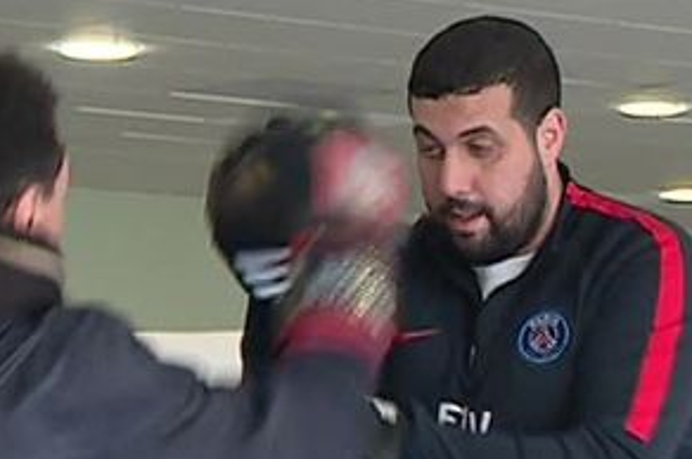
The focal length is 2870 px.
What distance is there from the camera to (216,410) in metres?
2.26

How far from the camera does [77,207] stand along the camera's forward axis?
9992 millimetres

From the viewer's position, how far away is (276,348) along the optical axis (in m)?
2.42

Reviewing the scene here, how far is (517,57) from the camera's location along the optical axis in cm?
279

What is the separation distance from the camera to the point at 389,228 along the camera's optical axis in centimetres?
245

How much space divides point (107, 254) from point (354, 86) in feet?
8.25

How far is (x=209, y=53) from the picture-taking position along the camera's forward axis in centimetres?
711

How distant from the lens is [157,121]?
8.34 m

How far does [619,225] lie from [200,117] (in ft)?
17.9

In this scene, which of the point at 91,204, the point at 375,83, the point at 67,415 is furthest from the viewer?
the point at 91,204

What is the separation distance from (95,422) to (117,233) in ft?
25.7

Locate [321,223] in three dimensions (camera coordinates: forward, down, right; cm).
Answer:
(242, 0, -2)

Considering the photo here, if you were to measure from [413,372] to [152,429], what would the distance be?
720 mm

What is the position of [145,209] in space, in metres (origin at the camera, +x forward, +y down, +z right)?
(10.10, -0.07, -0.70)

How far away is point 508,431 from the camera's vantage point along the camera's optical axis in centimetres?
274

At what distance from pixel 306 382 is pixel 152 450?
146mm

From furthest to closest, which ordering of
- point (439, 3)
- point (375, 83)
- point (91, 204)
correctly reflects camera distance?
point (91, 204) > point (375, 83) > point (439, 3)

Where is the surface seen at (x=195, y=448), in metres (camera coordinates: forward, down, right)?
(2.24, 0.17, -0.12)

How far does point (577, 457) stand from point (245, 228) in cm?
43

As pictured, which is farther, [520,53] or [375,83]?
[375,83]

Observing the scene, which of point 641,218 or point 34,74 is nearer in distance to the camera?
point 34,74

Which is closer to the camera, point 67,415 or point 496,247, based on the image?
point 67,415

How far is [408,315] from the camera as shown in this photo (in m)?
2.95
